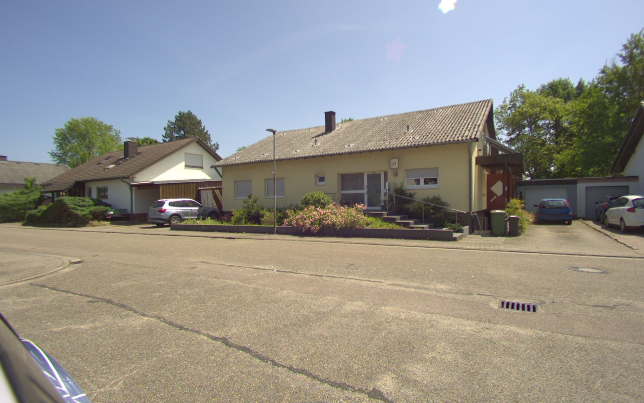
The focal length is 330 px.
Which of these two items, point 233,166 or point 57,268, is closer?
point 57,268

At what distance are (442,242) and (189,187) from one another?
1919 cm

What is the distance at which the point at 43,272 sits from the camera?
8.25 metres

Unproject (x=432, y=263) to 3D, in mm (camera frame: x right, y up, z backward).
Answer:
(3009, -1580, -8691)

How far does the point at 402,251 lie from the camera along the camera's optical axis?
11319 millimetres

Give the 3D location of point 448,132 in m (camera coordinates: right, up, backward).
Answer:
(6.57, 3.26, -16.70)

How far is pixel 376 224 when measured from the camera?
14.5 m

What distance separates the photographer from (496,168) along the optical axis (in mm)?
18258

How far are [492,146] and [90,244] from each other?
19773 mm

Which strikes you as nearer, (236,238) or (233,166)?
(236,238)

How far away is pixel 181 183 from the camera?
92.7ft

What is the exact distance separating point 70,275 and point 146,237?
984 cm

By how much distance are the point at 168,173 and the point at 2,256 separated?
55.0ft

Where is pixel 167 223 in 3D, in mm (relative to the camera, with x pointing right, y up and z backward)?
(-9033, -1372, -20161)

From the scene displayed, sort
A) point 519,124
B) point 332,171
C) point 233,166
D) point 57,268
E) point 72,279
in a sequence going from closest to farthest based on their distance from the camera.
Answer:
point 72,279, point 57,268, point 332,171, point 233,166, point 519,124

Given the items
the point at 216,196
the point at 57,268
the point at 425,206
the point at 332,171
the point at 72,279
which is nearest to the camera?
the point at 72,279

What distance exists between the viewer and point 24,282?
7.14 meters

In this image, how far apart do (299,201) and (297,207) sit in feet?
1.31

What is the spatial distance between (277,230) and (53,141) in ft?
250

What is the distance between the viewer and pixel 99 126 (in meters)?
71.6

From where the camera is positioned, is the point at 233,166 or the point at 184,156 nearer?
the point at 233,166

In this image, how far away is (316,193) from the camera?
19.5 metres

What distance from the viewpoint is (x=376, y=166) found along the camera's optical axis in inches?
690
